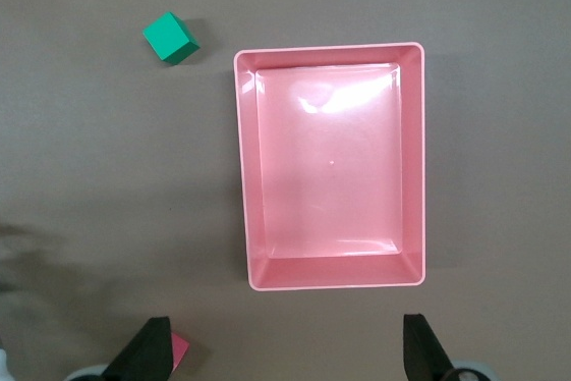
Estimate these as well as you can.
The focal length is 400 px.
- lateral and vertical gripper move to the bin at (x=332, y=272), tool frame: right 4.2 cm; down 13.0 cm
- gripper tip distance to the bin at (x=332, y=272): 42.9 cm
